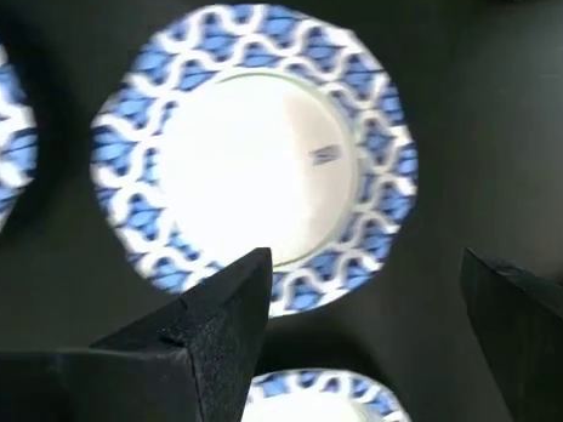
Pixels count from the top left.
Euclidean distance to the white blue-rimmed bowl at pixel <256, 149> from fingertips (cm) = 18
